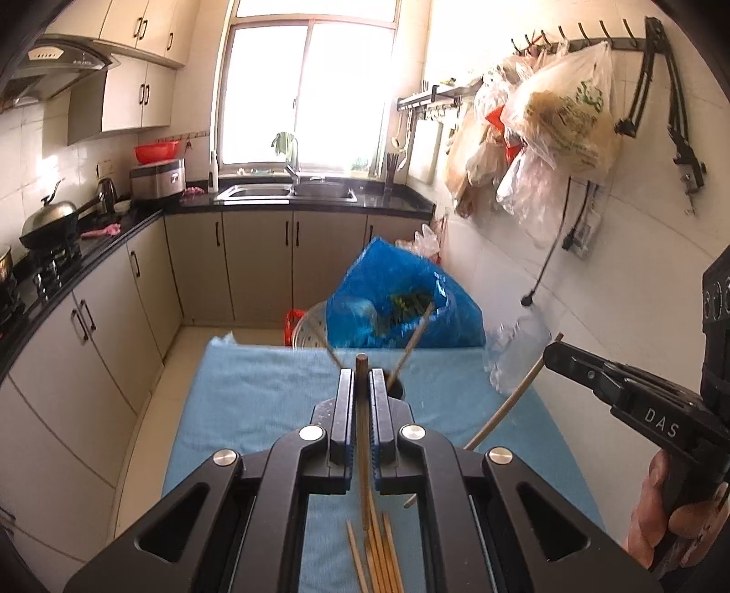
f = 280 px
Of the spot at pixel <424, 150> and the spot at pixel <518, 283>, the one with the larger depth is the spot at pixel <424, 150>.
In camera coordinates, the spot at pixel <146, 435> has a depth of 895 mm.
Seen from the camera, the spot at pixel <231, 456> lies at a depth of 66 mm.
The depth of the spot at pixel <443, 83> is 842 mm.
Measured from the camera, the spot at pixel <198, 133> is 1349 mm away.
